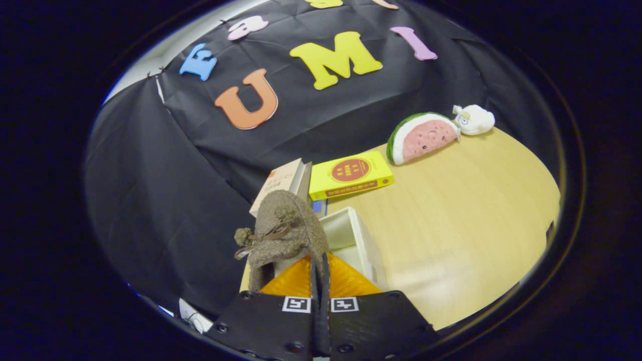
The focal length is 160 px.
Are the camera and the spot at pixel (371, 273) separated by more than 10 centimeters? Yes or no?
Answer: Yes
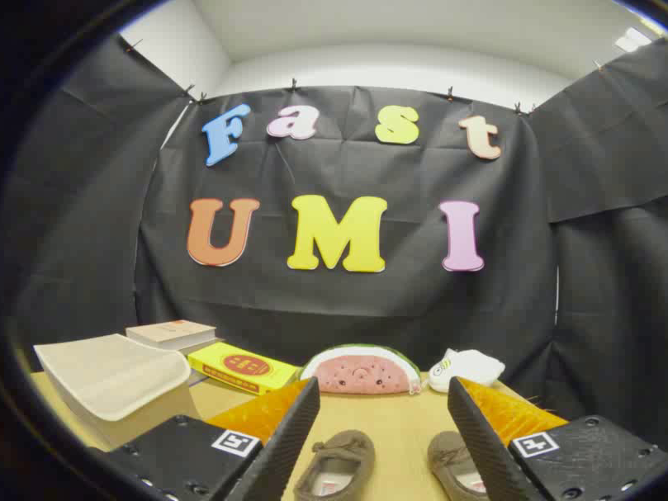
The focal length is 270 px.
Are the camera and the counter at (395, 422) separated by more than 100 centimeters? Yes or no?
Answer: No
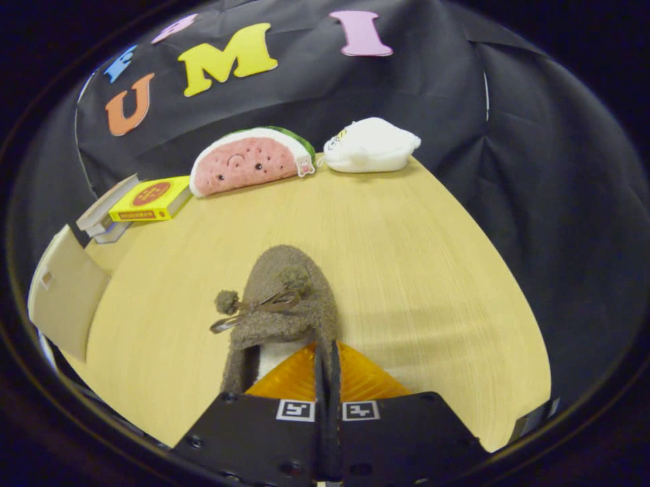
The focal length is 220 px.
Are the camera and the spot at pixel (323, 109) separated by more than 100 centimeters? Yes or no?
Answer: No
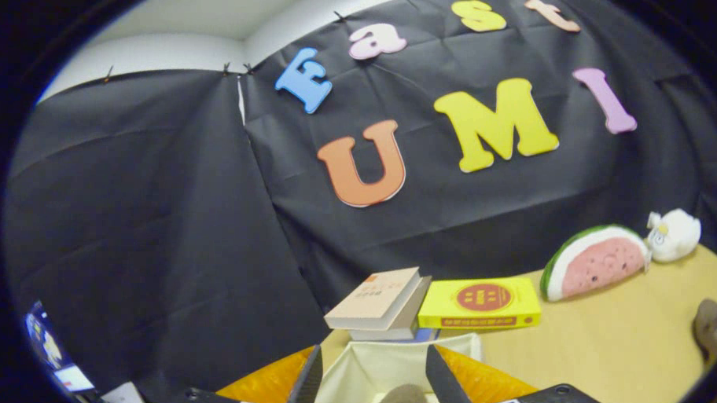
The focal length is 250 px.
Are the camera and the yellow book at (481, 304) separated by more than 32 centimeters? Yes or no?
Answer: Yes
